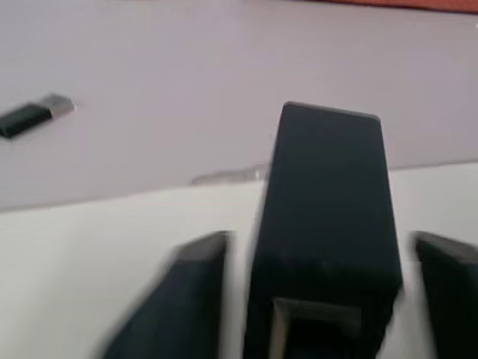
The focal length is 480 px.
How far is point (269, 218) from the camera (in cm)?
7.3
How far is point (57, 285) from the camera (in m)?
0.130
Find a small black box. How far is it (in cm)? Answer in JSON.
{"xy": [325, 271], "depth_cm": 6.5}
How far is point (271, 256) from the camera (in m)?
0.065
